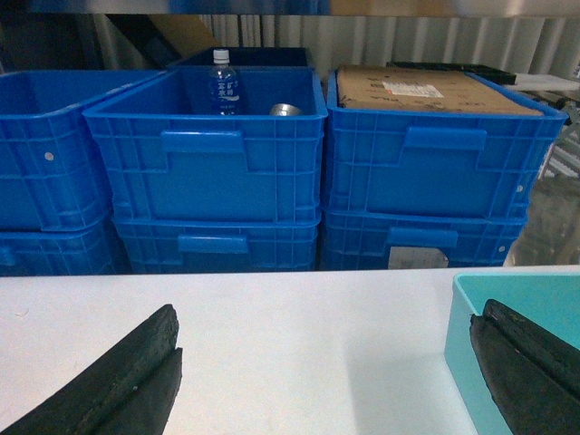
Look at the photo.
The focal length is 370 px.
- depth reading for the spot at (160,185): 20.2in.
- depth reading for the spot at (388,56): 75.3in.
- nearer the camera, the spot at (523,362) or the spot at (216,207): The spot at (523,362).
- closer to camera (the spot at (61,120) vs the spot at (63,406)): The spot at (63,406).
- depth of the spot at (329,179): 22.2in.
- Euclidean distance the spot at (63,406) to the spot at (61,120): 19.0in.
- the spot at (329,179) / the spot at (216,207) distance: 6.9in.
